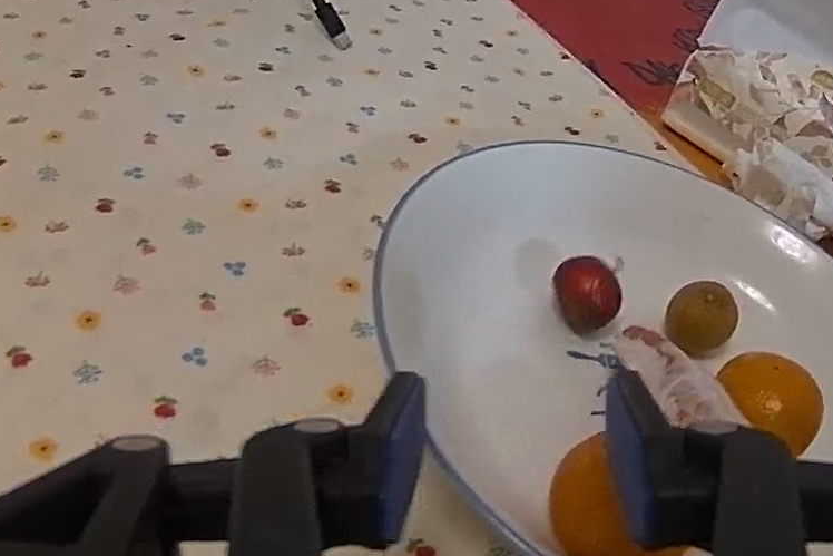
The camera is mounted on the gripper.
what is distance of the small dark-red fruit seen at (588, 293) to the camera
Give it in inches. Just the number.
10.9
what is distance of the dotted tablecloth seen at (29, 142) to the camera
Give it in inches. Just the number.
10.5
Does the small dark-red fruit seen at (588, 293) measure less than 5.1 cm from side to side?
Yes
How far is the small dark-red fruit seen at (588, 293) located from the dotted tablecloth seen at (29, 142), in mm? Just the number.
211
